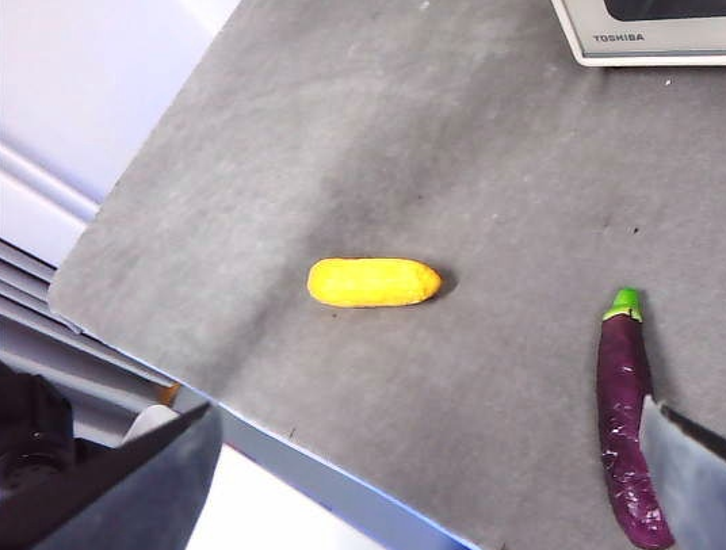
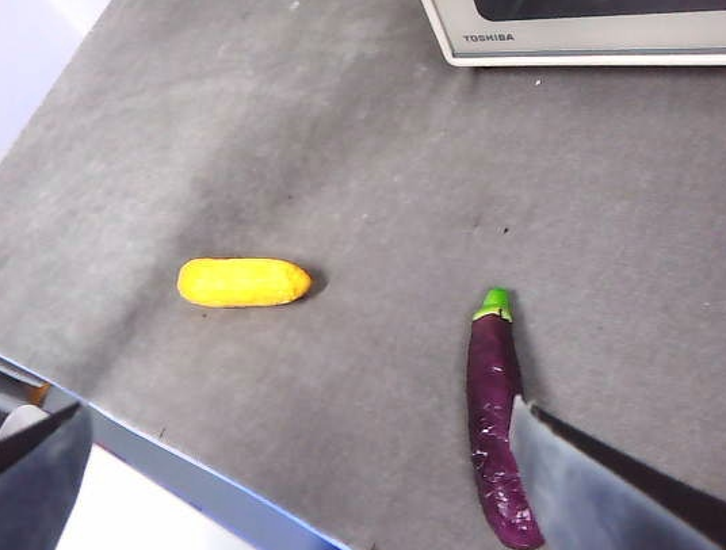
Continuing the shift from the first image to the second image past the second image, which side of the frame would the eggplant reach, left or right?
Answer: left
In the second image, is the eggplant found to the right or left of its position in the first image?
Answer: left
